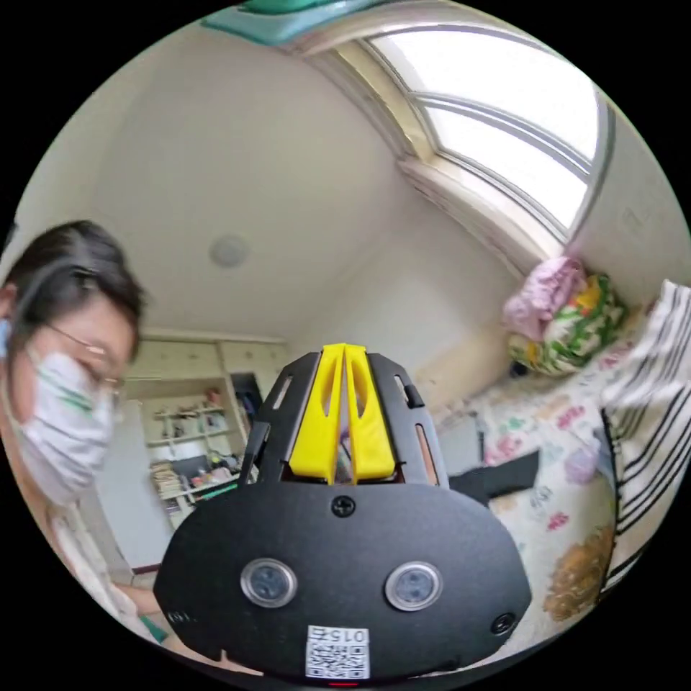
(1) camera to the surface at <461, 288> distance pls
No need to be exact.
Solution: approx. 216 cm
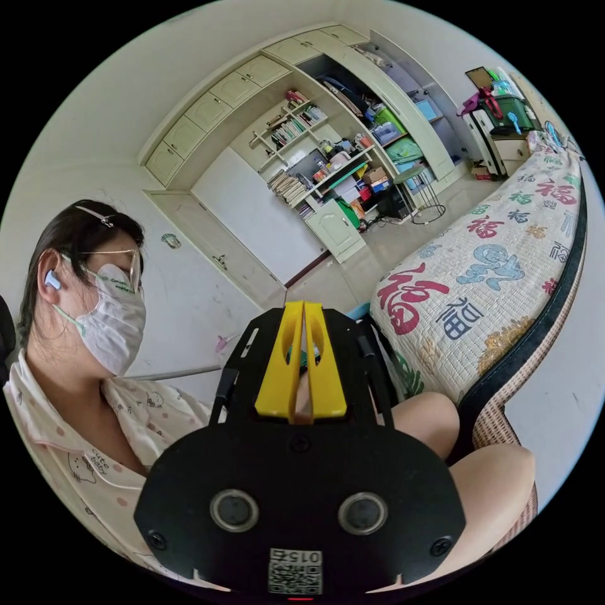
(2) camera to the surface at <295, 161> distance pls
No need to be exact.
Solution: approx. 190 cm
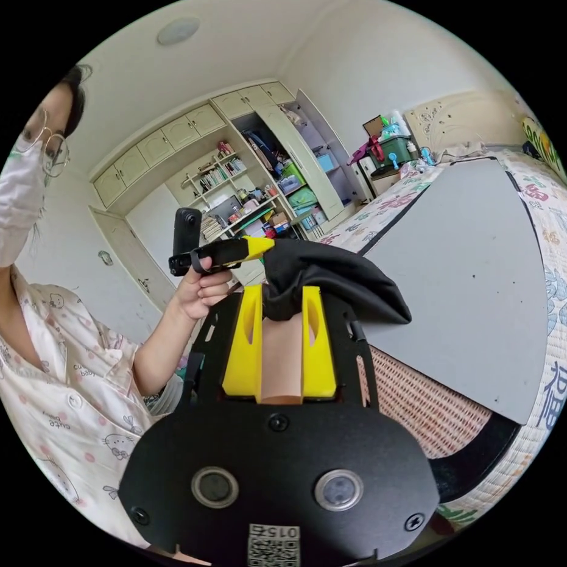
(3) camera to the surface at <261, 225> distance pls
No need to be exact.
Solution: approx. 273 cm
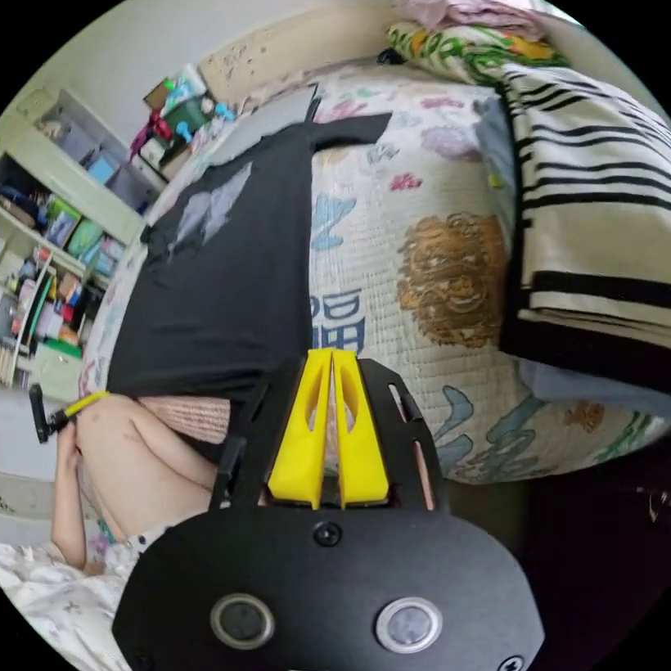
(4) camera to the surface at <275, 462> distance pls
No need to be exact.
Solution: approx. 6 cm
